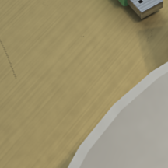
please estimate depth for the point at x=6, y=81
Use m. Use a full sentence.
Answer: Relative to the camera, the point at x=6, y=81 sits at a depth of 0.186 metres.
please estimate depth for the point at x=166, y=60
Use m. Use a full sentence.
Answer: Relative to the camera, the point at x=166, y=60 sits at a depth of 0.183 metres.
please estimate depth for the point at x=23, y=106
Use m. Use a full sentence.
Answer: Relative to the camera, the point at x=23, y=106 sits at a depth of 0.178 metres.
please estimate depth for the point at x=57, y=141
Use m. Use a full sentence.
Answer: Relative to the camera, the point at x=57, y=141 sits at a depth of 0.169 metres.
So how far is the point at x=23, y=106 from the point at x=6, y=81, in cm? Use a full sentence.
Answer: The distance from the point at x=23, y=106 to the point at x=6, y=81 is 1.5 centimetres.
